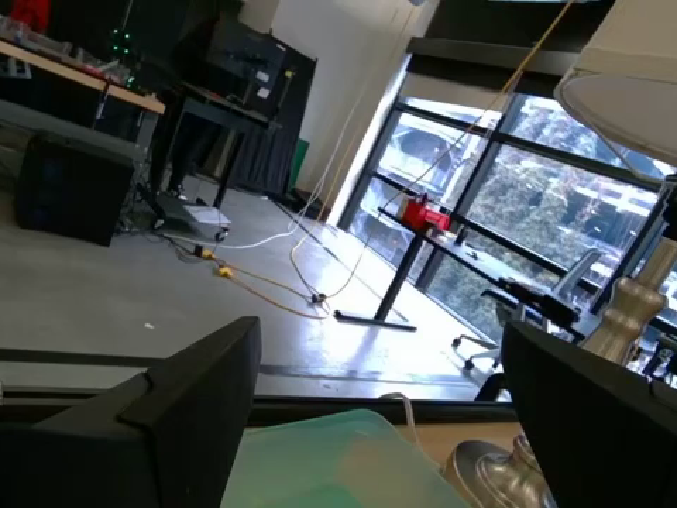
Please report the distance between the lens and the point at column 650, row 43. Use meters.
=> From the lens, the point at column 650, row 43 is about 0.3 m away.
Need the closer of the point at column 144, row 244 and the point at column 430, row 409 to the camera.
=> Checking the point at column 144, row 244 against the point at column 430, row 409, the one with less depth is the point at column 430, row 409.
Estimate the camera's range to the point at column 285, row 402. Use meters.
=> In this image, the depth of the point at column 285, row 402 is roughly 0.4 m.
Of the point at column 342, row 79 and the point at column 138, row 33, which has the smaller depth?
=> When the point at column 342, row 79 and the point at column 138, row 33 are compared by distance to the camera, the closer is the point at column 138, row 33.
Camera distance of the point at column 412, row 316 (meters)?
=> From the look of it, the point at column 412, row 316 is 3.7 m from the camera.
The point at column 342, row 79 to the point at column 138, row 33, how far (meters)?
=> The distance of the point at column 342, row 79 from the point at column 138, row 33 is about 2.2 m.
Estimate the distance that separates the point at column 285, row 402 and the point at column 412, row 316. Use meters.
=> The estimated distance from the point at column 412, row 316 to the point at column 285, row 402 is 3.4 m.
